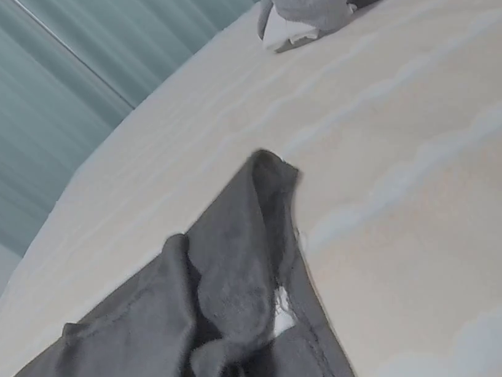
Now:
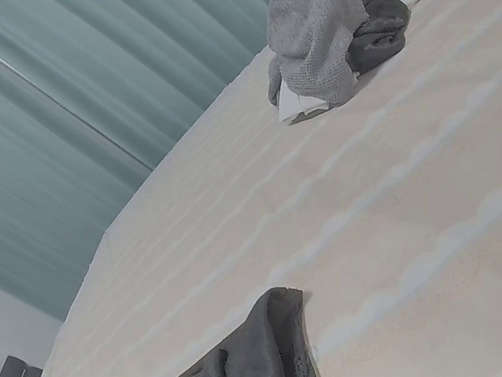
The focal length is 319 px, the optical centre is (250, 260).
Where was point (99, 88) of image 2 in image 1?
[89, 19]
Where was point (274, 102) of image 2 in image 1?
[261, 35]
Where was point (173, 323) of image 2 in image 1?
[115, 248]
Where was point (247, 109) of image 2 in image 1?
[234, 47]
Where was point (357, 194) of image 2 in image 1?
[331, 108]
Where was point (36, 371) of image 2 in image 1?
out of view
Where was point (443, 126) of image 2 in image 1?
[440, 46]
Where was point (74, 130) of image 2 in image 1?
[58, 61]
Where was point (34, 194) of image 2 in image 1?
[9, 124]
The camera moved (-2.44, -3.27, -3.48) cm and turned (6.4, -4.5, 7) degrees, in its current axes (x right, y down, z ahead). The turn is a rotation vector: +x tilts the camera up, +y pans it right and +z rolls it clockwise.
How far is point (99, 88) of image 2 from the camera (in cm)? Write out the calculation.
In image 1: (89, 19)
Lens distortion: too large to triangulate
Depth by eye ≈ 134.4 cm
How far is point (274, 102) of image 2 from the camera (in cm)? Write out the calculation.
In image 1: (261, 35)
Lens distortion: too large to triangulate
Depth by eye ≈ 49.2 cm
